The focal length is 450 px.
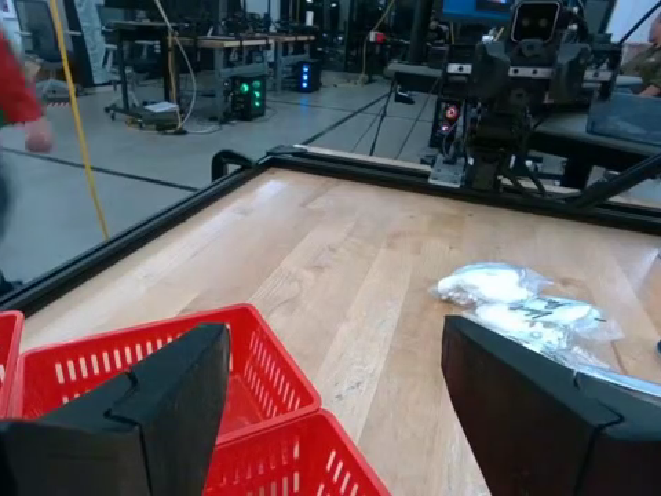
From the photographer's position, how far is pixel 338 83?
6208 mm

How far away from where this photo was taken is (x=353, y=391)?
13.09 inches

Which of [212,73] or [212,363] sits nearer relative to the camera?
[212,363]

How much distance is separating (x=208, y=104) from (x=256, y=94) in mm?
563

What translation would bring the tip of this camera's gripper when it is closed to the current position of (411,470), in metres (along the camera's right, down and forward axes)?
(0.049, 0.118, 0.169)

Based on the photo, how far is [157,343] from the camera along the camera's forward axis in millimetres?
299

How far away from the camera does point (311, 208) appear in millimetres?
647

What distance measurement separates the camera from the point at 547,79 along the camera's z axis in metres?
0.530

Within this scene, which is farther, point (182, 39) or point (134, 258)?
point (182, 39)

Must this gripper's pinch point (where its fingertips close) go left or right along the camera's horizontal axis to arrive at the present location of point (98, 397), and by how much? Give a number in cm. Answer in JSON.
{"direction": "left", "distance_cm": 3.5}

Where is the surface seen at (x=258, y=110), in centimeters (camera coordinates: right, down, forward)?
(-81.4, -153.2, 495.0)

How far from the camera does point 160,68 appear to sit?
466.4cm

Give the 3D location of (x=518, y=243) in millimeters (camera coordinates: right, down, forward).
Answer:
(243, -6, 600)

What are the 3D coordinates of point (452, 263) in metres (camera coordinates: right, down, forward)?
(0.140, 0.018, 0.531)

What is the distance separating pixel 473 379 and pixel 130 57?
17.533 ft

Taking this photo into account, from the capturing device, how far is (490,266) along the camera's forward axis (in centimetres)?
49.2

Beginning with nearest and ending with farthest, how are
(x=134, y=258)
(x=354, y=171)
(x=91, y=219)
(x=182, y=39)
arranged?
(x=134, y=258)
(x=354, y=171)
(x=91, y=219)
(x=182, y=39)

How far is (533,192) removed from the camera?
732 millimetres

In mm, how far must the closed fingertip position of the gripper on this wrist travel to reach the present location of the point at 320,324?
298

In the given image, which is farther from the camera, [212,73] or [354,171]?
[212,73]

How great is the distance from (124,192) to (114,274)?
8.881 ft

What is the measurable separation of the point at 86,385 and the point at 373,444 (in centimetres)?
19.3

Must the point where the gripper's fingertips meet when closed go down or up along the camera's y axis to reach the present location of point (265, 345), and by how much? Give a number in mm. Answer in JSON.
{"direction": "down", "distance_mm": 47}

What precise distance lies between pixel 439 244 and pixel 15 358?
1.522 feet

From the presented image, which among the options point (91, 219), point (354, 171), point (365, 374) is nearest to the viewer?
point (365, 374)

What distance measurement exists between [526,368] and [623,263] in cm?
59.0

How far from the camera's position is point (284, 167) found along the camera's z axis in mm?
802
